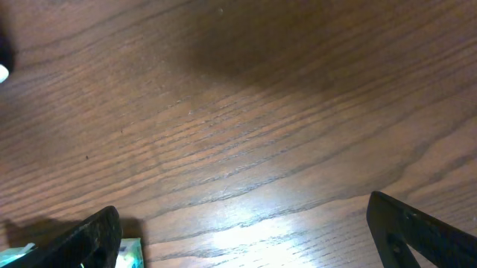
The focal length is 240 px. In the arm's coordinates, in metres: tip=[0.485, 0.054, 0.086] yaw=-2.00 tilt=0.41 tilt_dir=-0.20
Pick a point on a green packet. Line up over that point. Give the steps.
Green packet: pixel (130, 246)
Going straight down, the gripper lands at: (248, 174)
Offset right in the picture ≈ -0.090 m
Offset up in the picture ≈ -0.058 m
Picture right, in the arm's axes = (cos(yaw), sin(yaw)) = (cos(-2.00), sin(-2.00)) = (-0.416, -0.909)
Picture up, in the arm's axes = (-sin(yaw), cos(yaw)) = (0.909, -0.416)
Move = offset right * picture right + offset up * picture up = -0.090 * (-0.416, -0.909) + (-0.058) * (0.909, -0.416) = (-0.015, 0.106) m
New position = tip + move = (0.485, 0.054) + (-0.015, 0.106) = (0.470, 0.160) m
Distance to move = sqrt((-0.015)^2 + 0.106^2) = 0.107 m
Lined up before the move (within 0.02 m)? 0.107 >= 0.02, so no
